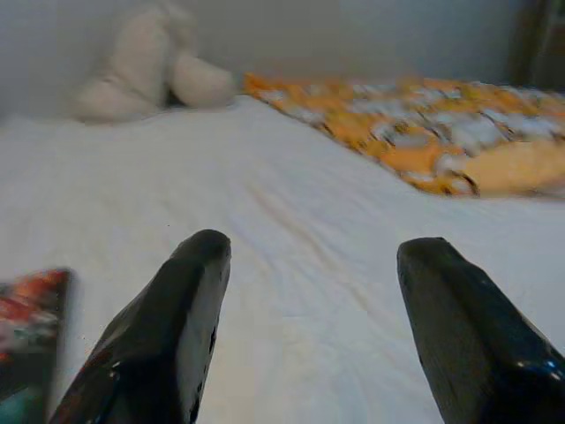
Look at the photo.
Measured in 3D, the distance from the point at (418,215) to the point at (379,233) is 8.2 cm.
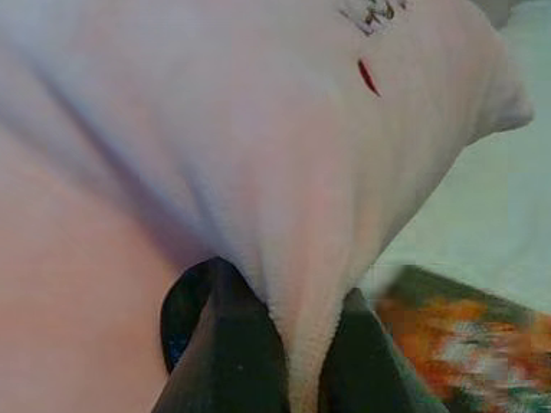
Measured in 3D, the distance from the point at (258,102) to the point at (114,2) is 4.4 cm.
